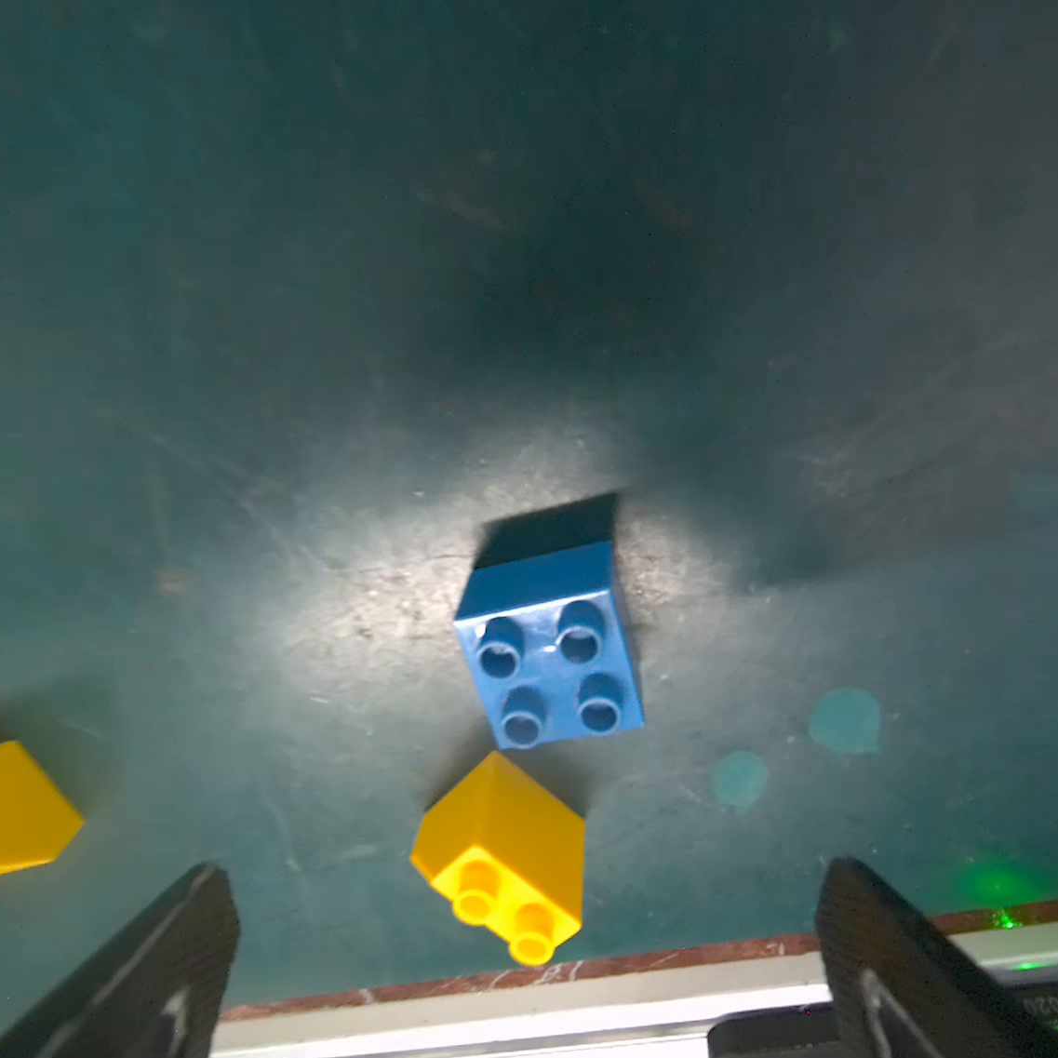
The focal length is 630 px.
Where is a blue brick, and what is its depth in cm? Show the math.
Location: (549, 641)
Endpoints: (469, 663), (625, 634)
Apparent size = sqrt((625 - 469)**2 + (663 - 634)**2) = 159 px
Actual size ~ 3.1 cm
Distance from the camera = focal length * actual size / apparent size = 630 * 3.1 / 159 = 12.3 cm
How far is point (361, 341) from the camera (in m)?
0.122
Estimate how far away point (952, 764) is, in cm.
14.7
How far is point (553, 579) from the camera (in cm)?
12.6
